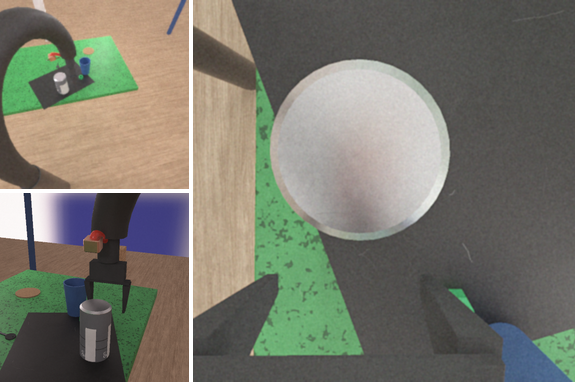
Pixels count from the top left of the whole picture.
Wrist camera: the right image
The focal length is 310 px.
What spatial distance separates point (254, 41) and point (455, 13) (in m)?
0.14

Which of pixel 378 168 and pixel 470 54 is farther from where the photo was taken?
pixel 470 54

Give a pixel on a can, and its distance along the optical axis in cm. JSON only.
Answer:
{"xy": [359, 150], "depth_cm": 11.1}

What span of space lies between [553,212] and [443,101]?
0.396 feet

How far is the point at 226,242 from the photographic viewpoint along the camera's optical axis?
1.12 m

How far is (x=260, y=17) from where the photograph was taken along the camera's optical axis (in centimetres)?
21.6

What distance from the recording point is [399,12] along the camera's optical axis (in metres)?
0.22

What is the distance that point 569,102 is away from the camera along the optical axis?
0.23 meters

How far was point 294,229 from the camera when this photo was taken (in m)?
0.24

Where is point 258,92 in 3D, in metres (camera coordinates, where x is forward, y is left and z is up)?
(0.224, 0.090, 0.070)

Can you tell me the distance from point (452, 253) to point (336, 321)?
10.9cm

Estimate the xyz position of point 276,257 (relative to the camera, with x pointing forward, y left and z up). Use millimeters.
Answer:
(244, 84, -52)

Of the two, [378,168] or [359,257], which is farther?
[359,257]

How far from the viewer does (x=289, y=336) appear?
25.5 centimetres

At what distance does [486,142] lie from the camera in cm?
23.3

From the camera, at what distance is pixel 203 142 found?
106.2 cm

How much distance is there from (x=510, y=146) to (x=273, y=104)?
0.577 feet

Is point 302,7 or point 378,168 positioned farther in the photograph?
point 302,7
